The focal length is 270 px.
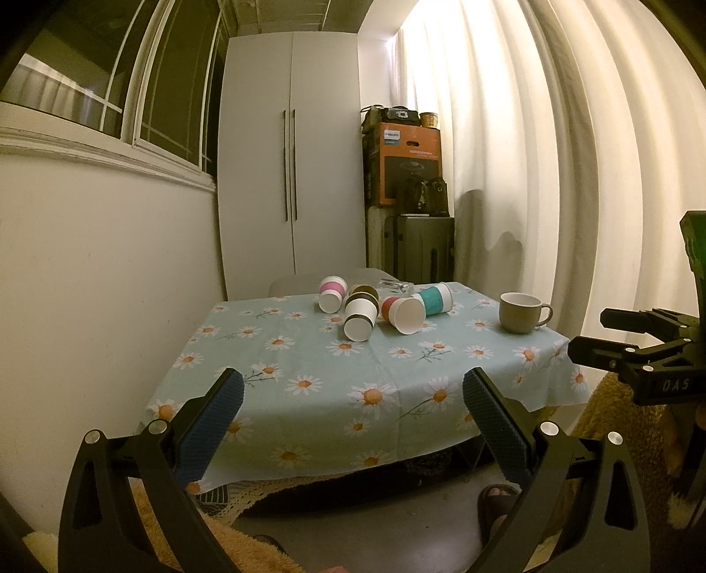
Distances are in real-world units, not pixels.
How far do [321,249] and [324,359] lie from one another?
1463 millimetres

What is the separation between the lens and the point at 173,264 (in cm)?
100.9

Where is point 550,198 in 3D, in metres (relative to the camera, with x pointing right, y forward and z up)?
(0.773, 0.822, 0.383)

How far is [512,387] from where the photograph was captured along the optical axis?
40.9 cm

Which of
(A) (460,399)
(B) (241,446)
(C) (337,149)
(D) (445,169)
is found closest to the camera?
(B) (241,446)

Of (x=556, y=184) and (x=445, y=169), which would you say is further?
(x=445, y=169)

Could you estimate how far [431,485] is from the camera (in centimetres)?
51.9

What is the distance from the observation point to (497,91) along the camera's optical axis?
91.1 cm

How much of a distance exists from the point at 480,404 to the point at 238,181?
188.3 centimetres

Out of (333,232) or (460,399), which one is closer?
(460,399)

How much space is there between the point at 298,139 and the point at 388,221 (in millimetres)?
835

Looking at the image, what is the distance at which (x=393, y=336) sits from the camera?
0.53 meters

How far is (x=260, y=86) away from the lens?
4.620 feet

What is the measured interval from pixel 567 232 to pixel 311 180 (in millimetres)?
1519

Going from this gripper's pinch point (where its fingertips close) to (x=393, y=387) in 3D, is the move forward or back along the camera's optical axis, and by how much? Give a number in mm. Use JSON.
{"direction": "forward", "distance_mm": 241}

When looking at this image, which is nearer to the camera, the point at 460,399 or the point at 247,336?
the point at 460,399

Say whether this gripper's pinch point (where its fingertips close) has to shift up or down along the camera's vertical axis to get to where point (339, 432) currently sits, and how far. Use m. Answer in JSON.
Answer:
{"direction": "down", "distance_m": 0.160}

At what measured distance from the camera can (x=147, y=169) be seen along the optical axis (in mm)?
689

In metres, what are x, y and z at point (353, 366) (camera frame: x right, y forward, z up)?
(-0.002, 0.434, -0.116)

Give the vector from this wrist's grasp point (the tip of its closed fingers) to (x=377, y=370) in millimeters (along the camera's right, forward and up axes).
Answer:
(37, 289, -84)

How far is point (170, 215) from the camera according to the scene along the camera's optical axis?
0.96 m

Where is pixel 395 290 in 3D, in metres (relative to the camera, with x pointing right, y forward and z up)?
(0.099, 0.661, 0.011)

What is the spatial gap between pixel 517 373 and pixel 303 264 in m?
1.61

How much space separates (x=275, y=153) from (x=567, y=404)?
1933 millimetres

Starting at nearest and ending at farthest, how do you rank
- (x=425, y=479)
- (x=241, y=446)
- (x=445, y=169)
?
(x=241, y=446), (x=425, y=479), (x=445, y=169)

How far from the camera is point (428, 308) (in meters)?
0.60

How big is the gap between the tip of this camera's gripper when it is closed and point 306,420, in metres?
0.26
